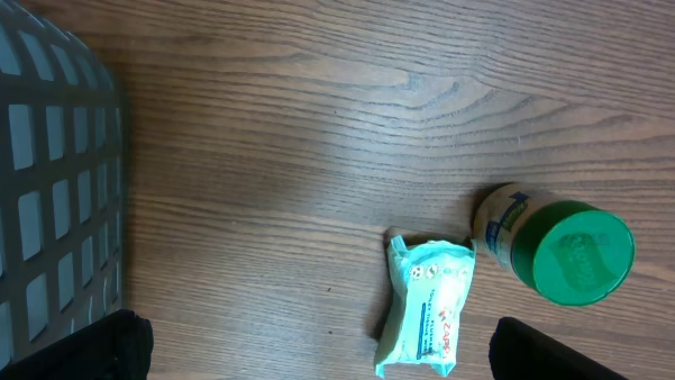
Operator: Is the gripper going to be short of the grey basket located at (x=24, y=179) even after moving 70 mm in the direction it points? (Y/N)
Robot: N
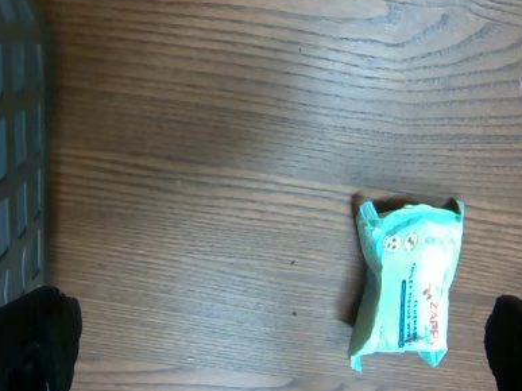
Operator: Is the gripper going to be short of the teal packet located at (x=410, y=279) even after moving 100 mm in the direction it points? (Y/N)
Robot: Y
